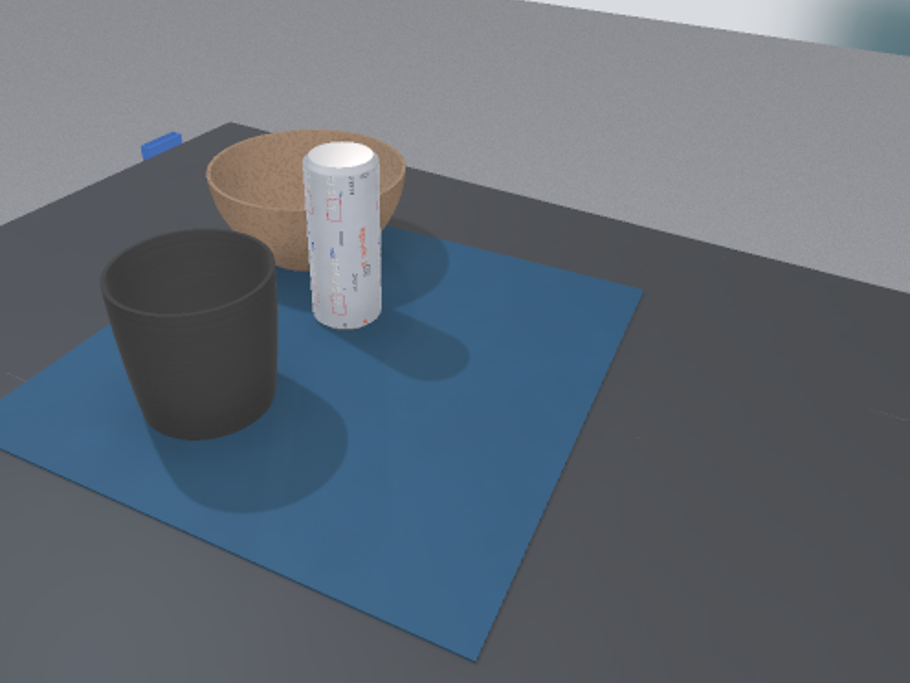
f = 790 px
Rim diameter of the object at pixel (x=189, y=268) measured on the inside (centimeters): 9.7 cm
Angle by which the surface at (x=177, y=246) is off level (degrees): 89 degrees
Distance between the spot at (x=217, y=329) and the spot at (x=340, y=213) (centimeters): 13.1 cm
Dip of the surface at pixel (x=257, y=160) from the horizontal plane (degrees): 75 degrees
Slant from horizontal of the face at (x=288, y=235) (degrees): 71 degrees
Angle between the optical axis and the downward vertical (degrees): 53 degrees
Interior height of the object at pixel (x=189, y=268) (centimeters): 9.4 cm
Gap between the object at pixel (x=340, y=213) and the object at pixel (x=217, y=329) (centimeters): 5.2 cm
